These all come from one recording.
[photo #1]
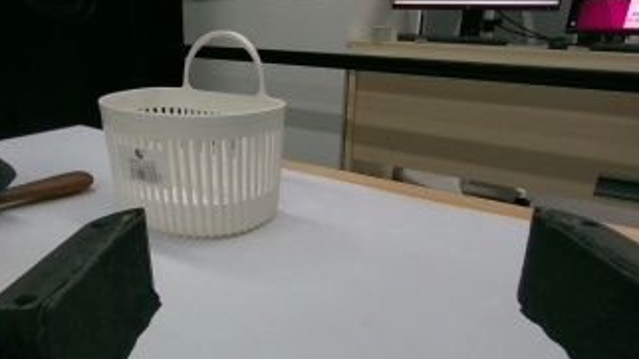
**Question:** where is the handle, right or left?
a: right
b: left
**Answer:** b

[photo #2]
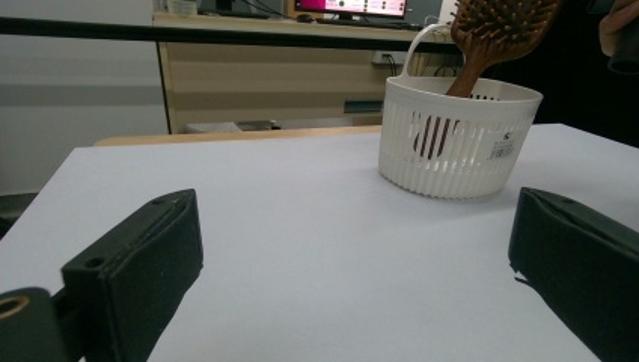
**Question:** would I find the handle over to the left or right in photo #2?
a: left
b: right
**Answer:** b

